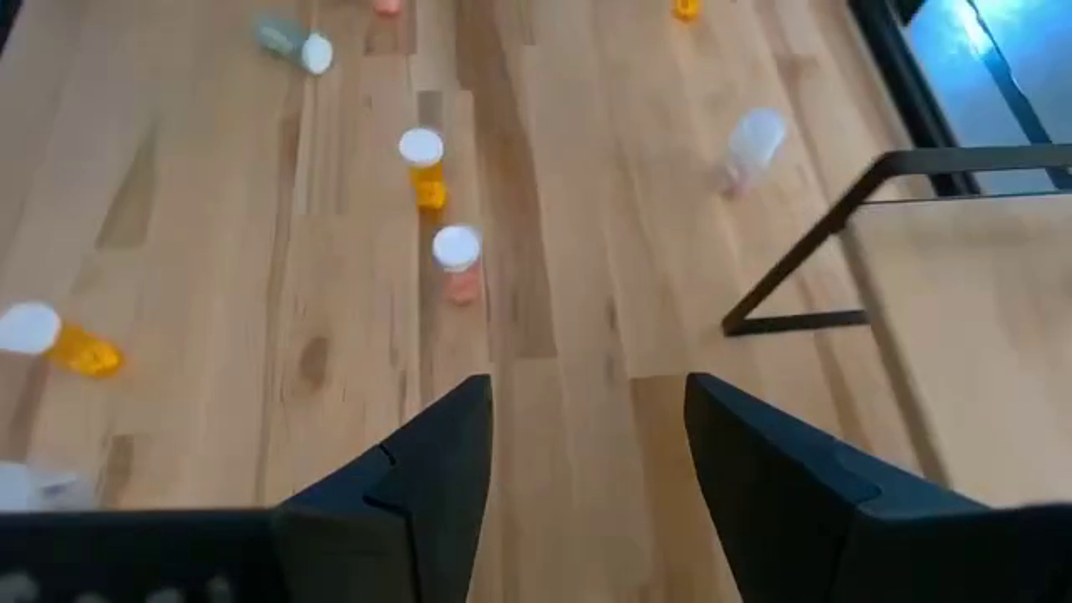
> Would you say the white cap at (456, 243) is wider than 1 cm?
Yes.
> Find the distance between the white cap at (456, 243) and the camera.
30.8 cm.
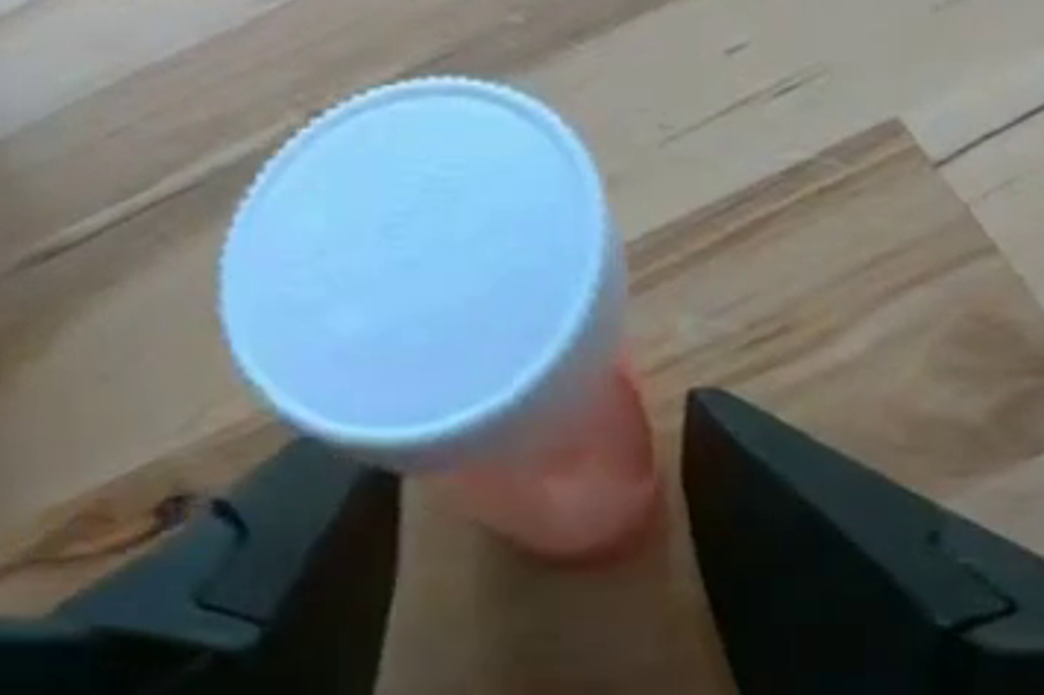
> Find the distance between the white cap and the camera.
6.0 cm.
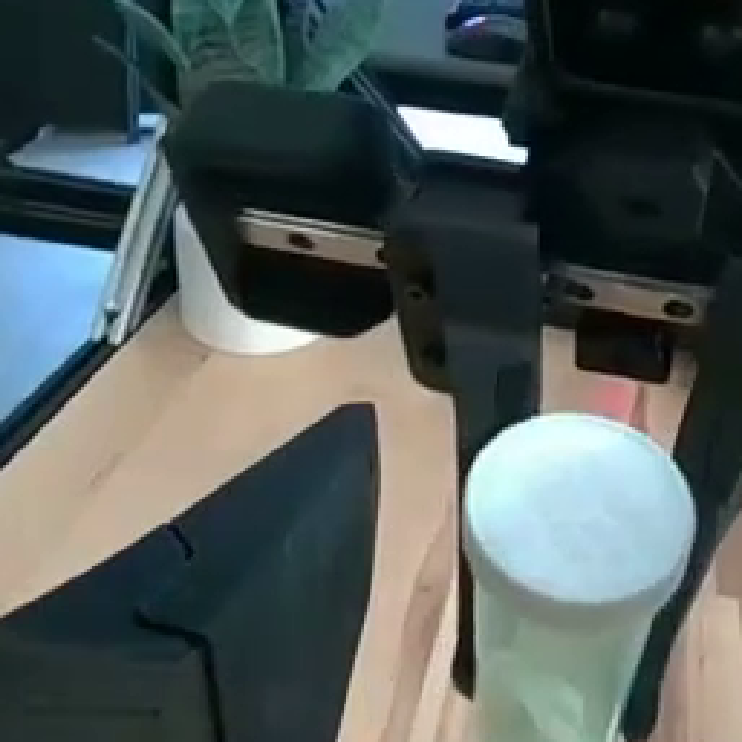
> Find the distance between the white cap at (578, 492) and the camera.
10.6 cm.
